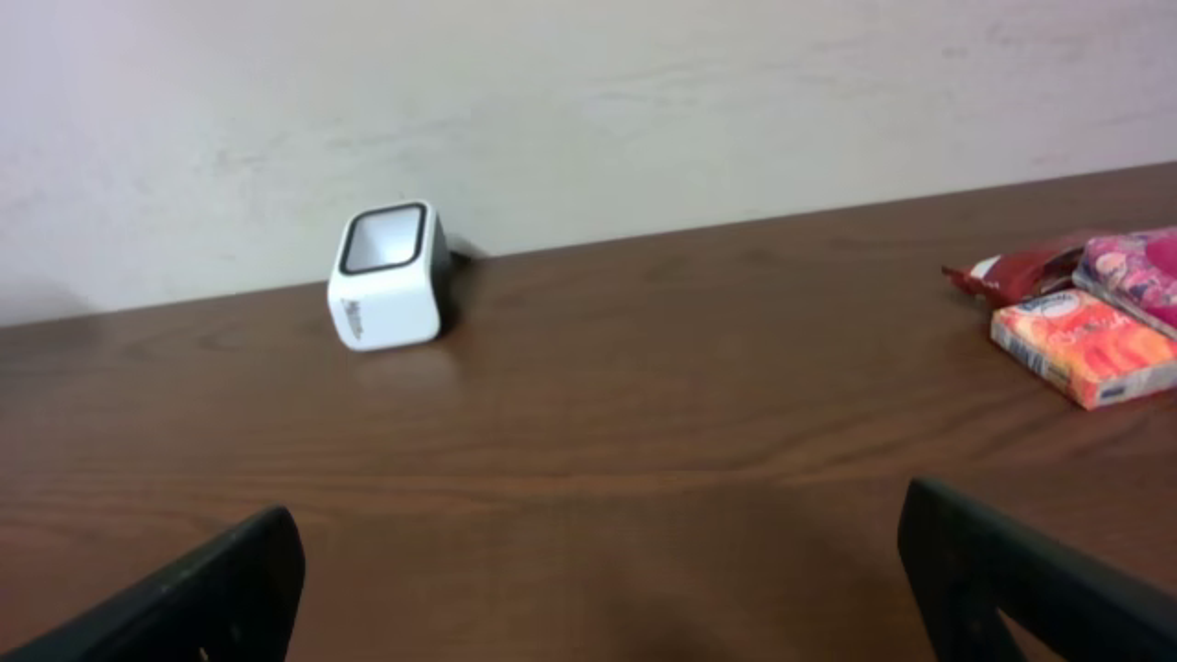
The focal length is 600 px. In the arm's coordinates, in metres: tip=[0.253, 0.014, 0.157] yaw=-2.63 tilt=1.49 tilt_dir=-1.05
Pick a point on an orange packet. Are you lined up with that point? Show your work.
Orange packet: at (1106, 359)
Going straight down, the gripper lands: below the image
Offset right in the image ≈ 0.256 m
Offset up in the image ≈ 0.201 m
Image right, in the arm's axes = (cos(yaw), sin(yaw)) = (cos(-2.63), sin(-2.63)) = (-0.872, -0.490)
Image up, in the arm's axes = (-sin(yaw), cos(yaw)) = (0.490, -0.872)
Move = offset right × image right + offset up × image up = 0.256 × (-0.872, -0.490) + 0.201 × (0.490, -0.872) = (-0.125, -0.301) m
New position = tip + move = (0.253, 0.014) + (-0.125, -0.301) = (0.128, -0.287) m
Distance to move = √((-0.125)² + (-0.301)²) = 0.326 m
Lined up (within 0.02 m)? 0.326 ≥ 0.02, so no
